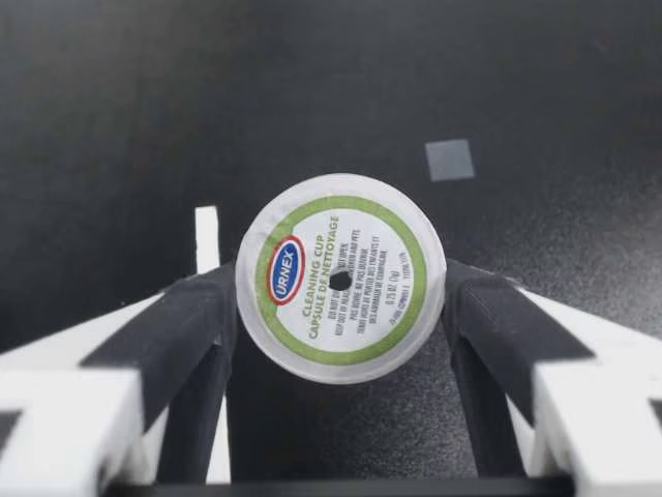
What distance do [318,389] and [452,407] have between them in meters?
0.050

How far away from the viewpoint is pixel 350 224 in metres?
0.124

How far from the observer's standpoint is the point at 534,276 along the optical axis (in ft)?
0.859

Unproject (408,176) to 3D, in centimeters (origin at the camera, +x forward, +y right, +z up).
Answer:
(27.3, 2.3, 2.8)

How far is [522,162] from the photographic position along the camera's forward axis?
0.905ft

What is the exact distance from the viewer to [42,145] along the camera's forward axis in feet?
0.905

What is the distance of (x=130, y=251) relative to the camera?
0.859 feet

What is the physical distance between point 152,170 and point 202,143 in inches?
0.92

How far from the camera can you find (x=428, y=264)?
0.122 metres

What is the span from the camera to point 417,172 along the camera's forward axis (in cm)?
27.4

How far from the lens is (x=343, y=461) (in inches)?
9.32

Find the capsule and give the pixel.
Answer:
(341,278)

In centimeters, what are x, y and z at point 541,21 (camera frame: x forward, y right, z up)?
(29.8, 8.6, 10.1)

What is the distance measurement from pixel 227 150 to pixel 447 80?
0.328 feet

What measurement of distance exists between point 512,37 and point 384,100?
0.066 meters
